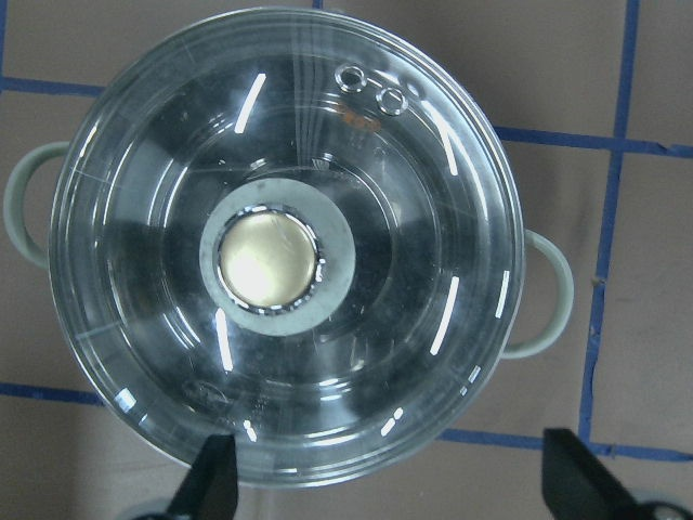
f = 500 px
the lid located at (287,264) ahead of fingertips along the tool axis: 4.1 cm.
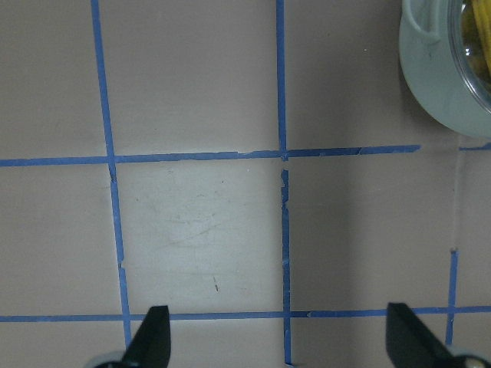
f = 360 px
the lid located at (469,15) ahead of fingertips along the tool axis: 26.0 cm.
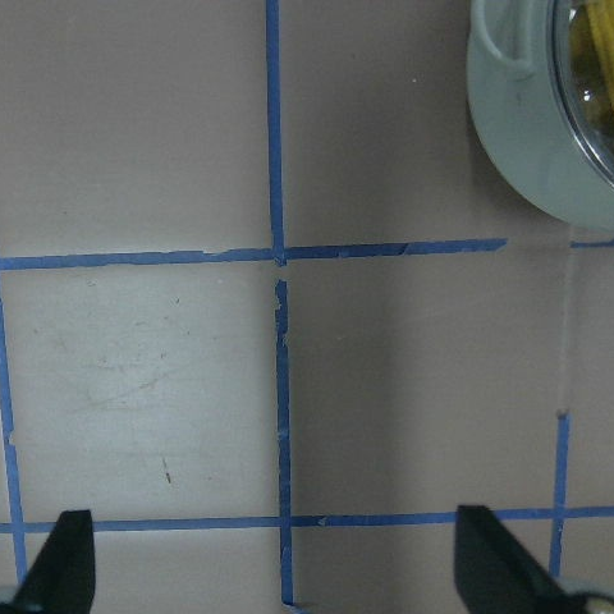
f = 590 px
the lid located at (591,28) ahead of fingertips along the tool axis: 25.8 cm.
